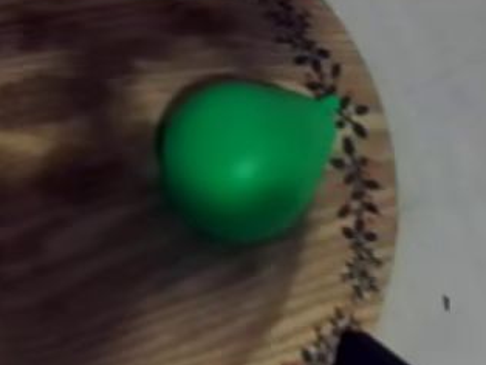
camera-to-board near x=16, y=225 distance (centimeters) = 26.5
distance the pear near x=246, y=160 to the board near x=16, y=225 (centimeters) = 11.0
estimated width of the pear near x=246, y=160 (centimeters) = 6.6
range to the pear near x=246, y=160 (centimeters) = 22.0
